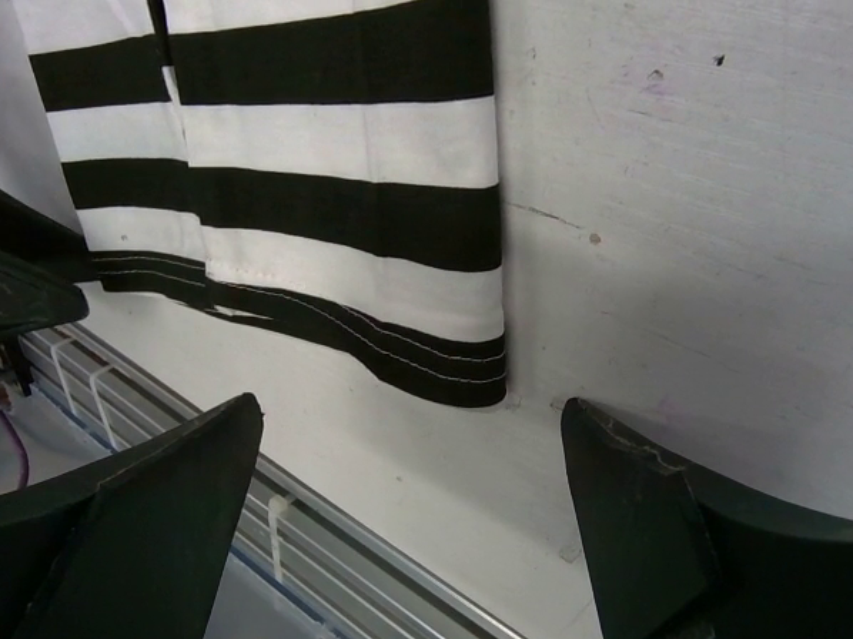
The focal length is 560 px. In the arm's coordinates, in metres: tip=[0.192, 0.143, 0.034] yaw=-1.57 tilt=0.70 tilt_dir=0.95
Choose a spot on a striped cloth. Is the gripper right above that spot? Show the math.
Striped cloth: pixel (280, 160)
Going straight down, the gripper lands at: (439, 387)
Offset right in the image ≈ -0.065 m
Offset up in the image ≈ 0.055 m
Image right, in the arm's axes = (cos(yaw), sin(yaw)) = (cos(-1.57), sin(-1.57)) = (0.001, -1.000)
Image up, in the arm's axes = (-sin(yaw), cos(yaw)) = (1.000, 0.001)
Move = offset right × image right + offset up × image up = -0.065 × (0.001, -1.000) + 0.055 × (1.000, 0.001) = (0.055, 0.065) m
Target = tip + move = (0.192, 0.143) + (0.055, 0.065) = (0.247, 0.208) m
Length of the move = √(0.055² + 0.065²) = 0.085 m
Lined up (within 0.02 m)? 0.085 ≥ 0.02, so no
